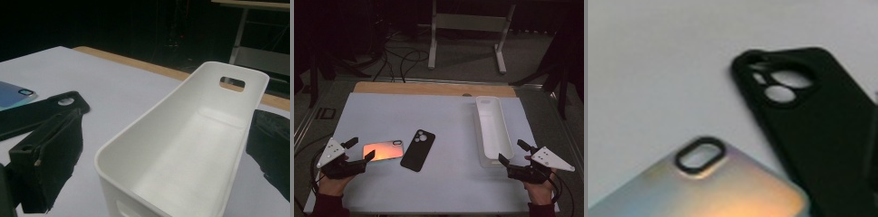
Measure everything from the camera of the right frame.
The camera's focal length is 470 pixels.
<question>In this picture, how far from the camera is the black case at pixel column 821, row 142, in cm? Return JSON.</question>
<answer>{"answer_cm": 27.5}</answer>
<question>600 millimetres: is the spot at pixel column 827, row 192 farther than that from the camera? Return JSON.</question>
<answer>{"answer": false}</answer>
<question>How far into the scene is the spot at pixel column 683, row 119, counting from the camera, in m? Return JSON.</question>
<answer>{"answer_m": 0.288}</answer>
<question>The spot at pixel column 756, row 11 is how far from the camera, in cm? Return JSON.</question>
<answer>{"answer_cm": 40.4}</answer>
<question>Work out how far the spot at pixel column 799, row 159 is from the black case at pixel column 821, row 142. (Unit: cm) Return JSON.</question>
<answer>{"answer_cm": 2.1}</answer>
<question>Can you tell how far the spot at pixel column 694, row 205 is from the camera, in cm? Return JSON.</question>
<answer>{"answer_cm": 23.0}</answer>
